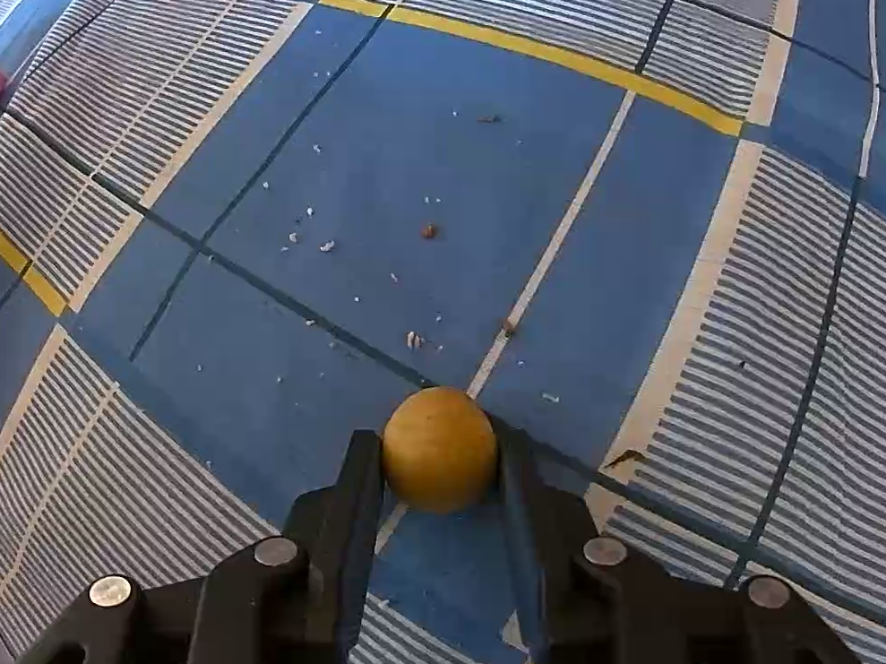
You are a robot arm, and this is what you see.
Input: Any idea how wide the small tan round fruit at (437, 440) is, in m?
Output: Close to 0.023 meters.
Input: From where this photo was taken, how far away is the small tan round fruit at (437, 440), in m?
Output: About 0.108 meters.
